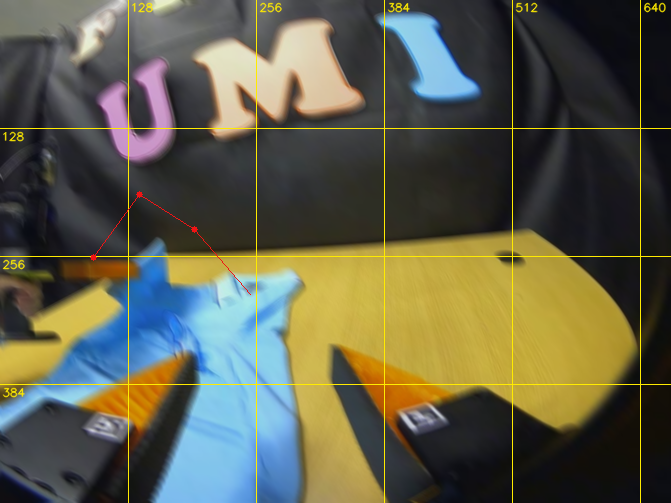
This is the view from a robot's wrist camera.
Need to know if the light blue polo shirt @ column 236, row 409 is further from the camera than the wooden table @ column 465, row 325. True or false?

False

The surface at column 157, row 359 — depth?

276mm

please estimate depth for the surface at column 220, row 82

479mm

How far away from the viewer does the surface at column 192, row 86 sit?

477mm

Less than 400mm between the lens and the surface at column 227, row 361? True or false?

True

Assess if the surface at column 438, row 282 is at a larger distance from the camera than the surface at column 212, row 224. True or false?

False

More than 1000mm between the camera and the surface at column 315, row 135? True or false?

False

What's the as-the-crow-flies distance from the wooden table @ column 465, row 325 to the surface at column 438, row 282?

127mm

